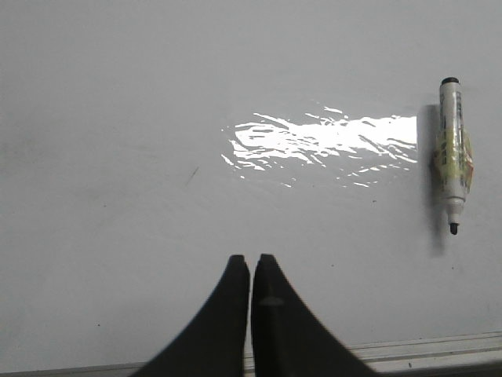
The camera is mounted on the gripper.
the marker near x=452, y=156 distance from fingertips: 23 cm
